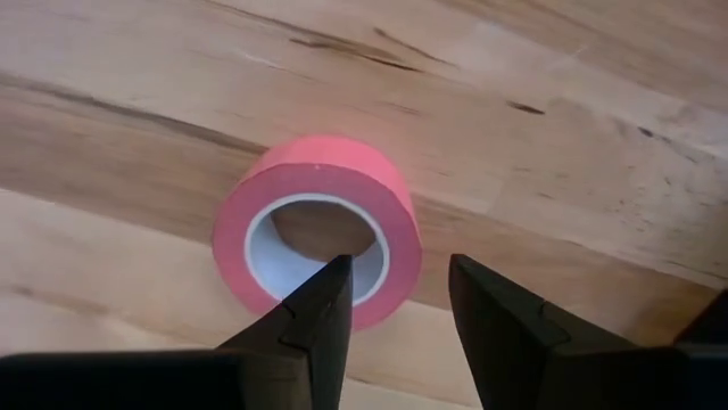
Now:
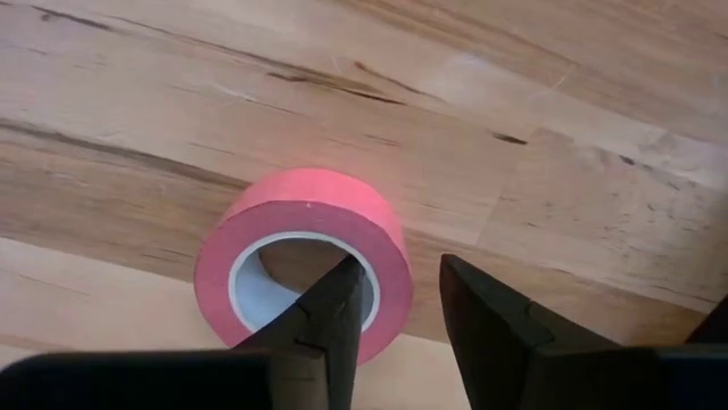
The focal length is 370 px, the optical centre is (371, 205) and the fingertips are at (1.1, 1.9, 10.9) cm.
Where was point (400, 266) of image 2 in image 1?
[410, 232]
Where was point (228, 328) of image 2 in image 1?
[245, 291]
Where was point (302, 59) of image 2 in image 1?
[323, 25]
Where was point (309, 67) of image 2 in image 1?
[331, 34]
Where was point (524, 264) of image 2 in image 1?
[534, 235]
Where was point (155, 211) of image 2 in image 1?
[176, 174]
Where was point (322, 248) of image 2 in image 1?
[335, 212]
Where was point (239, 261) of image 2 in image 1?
[254, 222]
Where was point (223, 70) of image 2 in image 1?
[247, 35]
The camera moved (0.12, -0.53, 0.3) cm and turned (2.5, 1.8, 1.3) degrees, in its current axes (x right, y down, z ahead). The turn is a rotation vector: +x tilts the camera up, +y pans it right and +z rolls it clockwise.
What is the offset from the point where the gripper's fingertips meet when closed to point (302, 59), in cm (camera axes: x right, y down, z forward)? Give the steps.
Same point in image 1: (323, 25)
Lens distortion: small
Without the rotation = (323, 25) rotated by (-2.5, -1.8, -1.3) degrees = (308, 45)
Disparity in y = 45 − 59 = -14 px
Pixels from centre = 45 − 205 = -160 px
Depth = (focal length × move down − pixels from centre × move ahead) / disparity = (370 × (-0.53) − (-160) × 0.3) / (-14) = (-196.1 − (-48)) / (-14) = -148.1 / (-14) = 10.6 cm
Right of the camera = (x − centre x) × depth / focal length = (302 − 371) × 10.6 / 370 = -2.0 cm
Down from the camera = (y − centre y) × depth / focal length = (59 − 205) × 10.6 / 370 = -4.2 cm
From the fingertips = (right, down, depth) − fingertips = (-2.0, -4.2, 10.6) − (1.1, 1.9, 10.9) = (-3.1, -6.1, -0.3) cm
Would closing now pinch that exact spot? no
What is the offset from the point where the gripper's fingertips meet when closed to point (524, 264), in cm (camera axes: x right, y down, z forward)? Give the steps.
Same point in image 1: (534, 235)
Lens distortion: small
Without the rotation = (534, 235) rotated by (-2.5, -1.8, -1.3) degrees = (522, 247)
Disparity in y = 247 − 264 = -17 px
Pixels from centre = 247 − 205 = 42 px
Depth = (focal length × move down − pixels from centre × move ahead) / disparity = (370 × (-0.53) − 42 × 0.3) / (-17) = (-196.1 − 12.6) / (-17) = -208.7 / (-17) = 12.3 cm
Right of the camera = (x − centre x) × depth / focal length = (524 − 371) × 12.3 / 370 = 5.1 cm
Down from the camera = (y − centre y) × depth / focal length = (264 − 205) × 12.3 / 370 = 2.0 cm
From the fingertips = (right, down, depth) − fingertips = (5.1, 2.0, 12.3) − (1.1, 1.9, 10.9) = (4.0, 0.1, 1.4) cm
Would closing now pinch that exact spot? maybe
